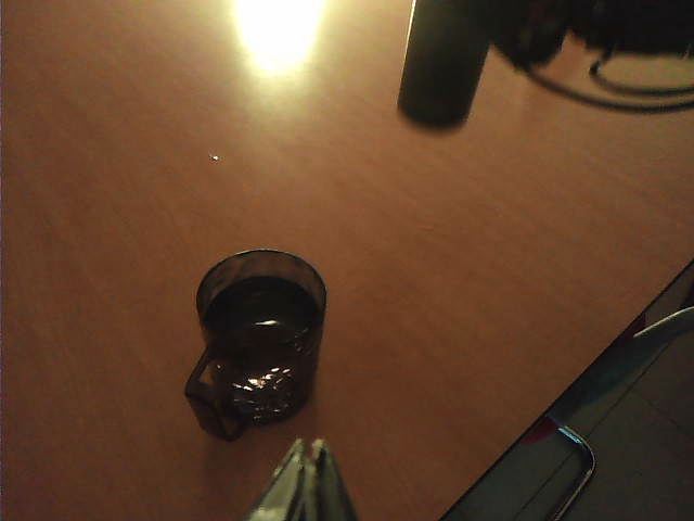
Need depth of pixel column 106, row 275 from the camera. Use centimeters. roughly 41.1 centimeters
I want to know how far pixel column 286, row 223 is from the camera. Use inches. roughly 18.9 inches
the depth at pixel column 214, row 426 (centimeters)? roughly 29.6 centimeters
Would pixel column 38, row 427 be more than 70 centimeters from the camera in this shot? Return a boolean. false
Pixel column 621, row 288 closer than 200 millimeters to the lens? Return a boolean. false
